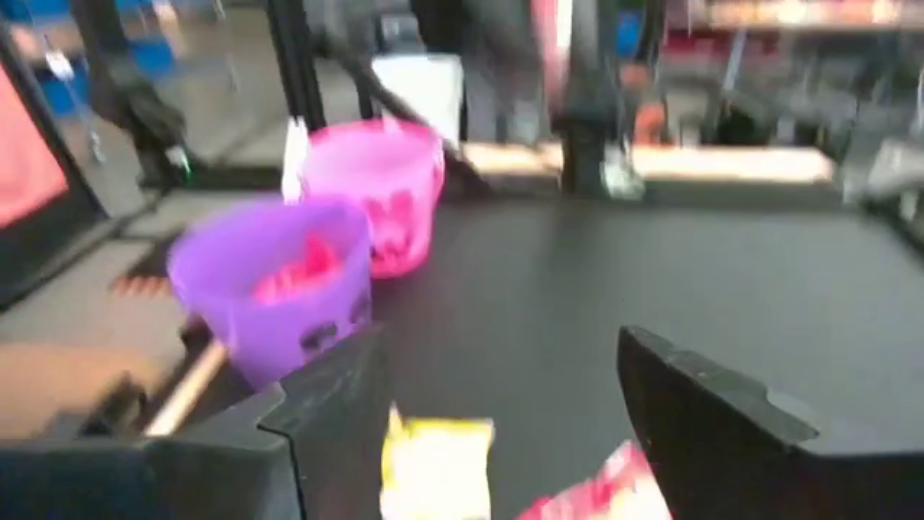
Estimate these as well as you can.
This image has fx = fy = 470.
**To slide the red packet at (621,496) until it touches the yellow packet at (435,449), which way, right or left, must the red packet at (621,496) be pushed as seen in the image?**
left

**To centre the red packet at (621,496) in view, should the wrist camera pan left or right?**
right

